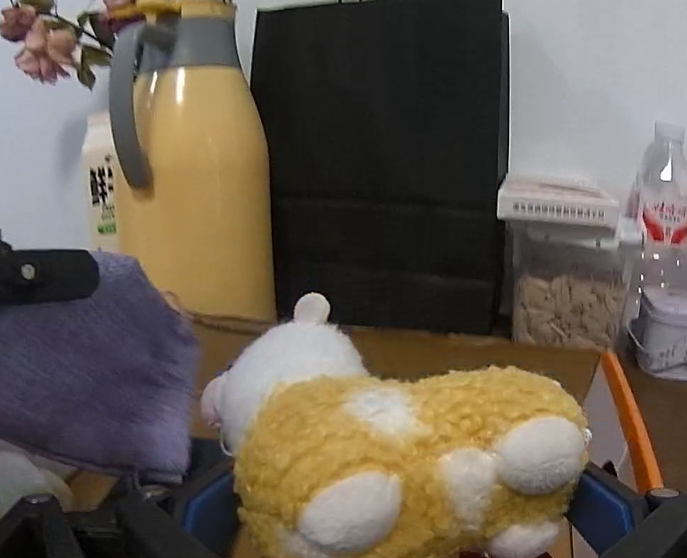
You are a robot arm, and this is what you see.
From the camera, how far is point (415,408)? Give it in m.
0.105 metres.

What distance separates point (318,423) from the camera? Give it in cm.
10.3 centimetres.

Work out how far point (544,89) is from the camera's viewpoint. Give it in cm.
50.1 centimetres.

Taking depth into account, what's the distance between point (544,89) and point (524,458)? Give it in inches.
19.8 inches.

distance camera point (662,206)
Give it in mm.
437 millimetres.

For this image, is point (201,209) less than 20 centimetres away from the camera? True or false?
False.

